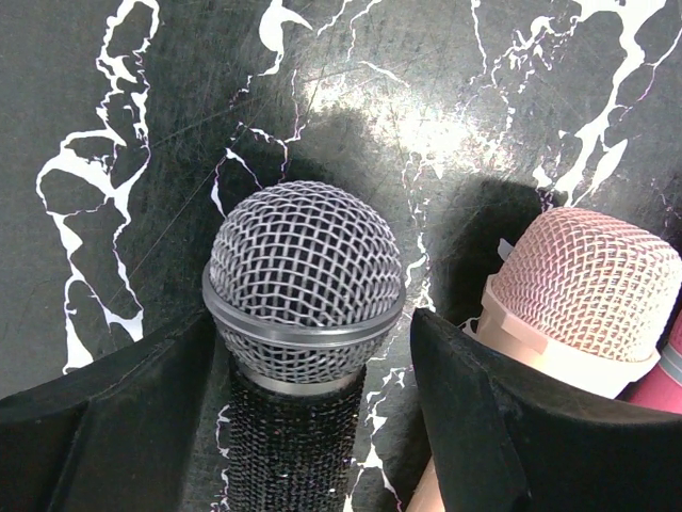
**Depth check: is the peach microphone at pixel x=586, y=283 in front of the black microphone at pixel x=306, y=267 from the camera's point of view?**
No

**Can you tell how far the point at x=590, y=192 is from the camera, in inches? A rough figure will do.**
6 inches

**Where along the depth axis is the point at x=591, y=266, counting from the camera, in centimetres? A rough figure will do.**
12 centimetres

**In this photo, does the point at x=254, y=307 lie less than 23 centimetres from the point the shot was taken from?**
Yes

